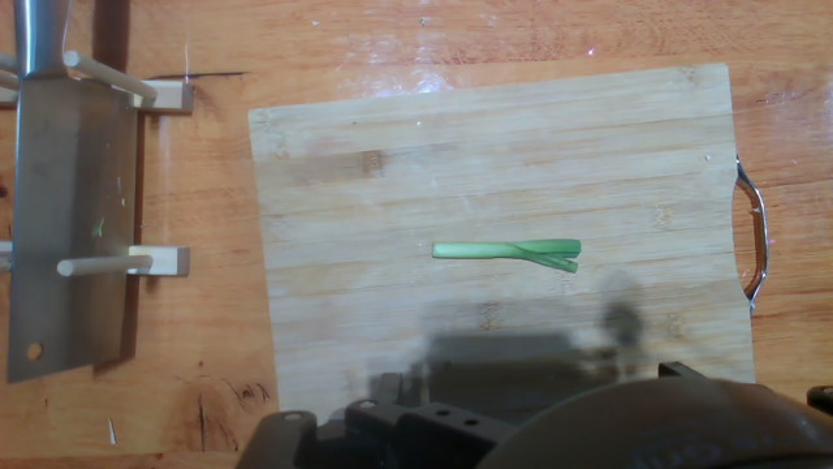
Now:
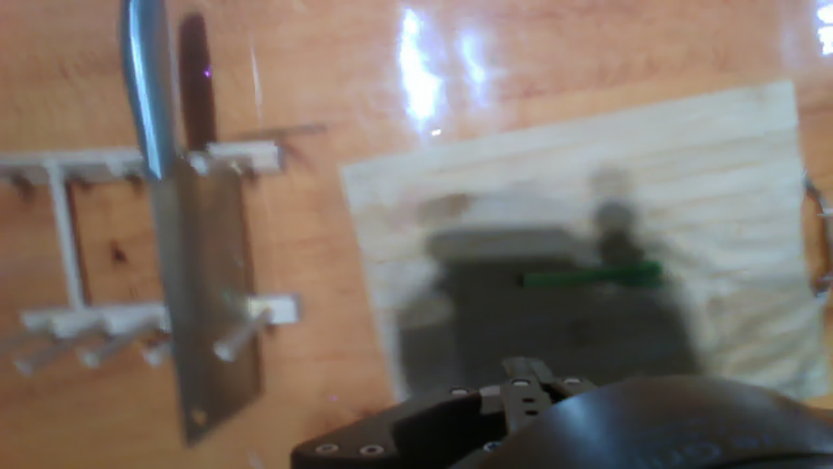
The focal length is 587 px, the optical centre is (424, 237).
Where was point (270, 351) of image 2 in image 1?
[146, 309]
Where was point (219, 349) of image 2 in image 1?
[62, 266]
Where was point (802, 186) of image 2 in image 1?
[734, 176]
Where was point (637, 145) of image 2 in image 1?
[563, 116]
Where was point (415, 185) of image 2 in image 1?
[326, 137]
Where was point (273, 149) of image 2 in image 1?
[179, 85]
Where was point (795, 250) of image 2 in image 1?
[728, 245]
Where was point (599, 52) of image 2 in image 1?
[531, 23]
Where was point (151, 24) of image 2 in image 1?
out of view
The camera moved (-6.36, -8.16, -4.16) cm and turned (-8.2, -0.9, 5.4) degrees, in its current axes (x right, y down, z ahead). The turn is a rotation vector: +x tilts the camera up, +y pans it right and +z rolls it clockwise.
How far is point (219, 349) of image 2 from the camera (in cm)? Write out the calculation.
Same point in image 1: (62, 266)
Lens distortion: small
With the camera's turn undone = (62, 266) rotated by (8.2, 0.9, -5.4) degrees = (75, 215)
Parallax in x = 75 − 219 = -144 px
Pixels from centre = 75 − 424 = -349 px
Depth = (focal length × move right − pixels from centre × move ahead) ÷ parallax = (587 × (-6.36) − (-349) × (-4.16)) ÷ (-144) = (-3733.32 − 1451.84) ÷ (-144) = -5185.16 ÷ (-144) = 36.0 cm
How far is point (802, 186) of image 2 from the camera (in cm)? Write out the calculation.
Same point in image 1: (734, 176)
Lens distortion: small
With the camera's turn undone = (734, 176) rotated by (8.2, 0.9, -5.4) degrees = (744, 58)
Parallax in y = 58 − 186 = -128 px
Pixels from centre = 58 − 237 = -179 px
Depth = (focal length × move down − pixels from centre × move ahead) ÷ parallax = (587 × (-8.16) − (-179) × (-4.16)) ÷ (-128) = (-4789.92 − 744.64) ÷ (-128) = -5534.56 ÷ (-128) = 43.2 cm
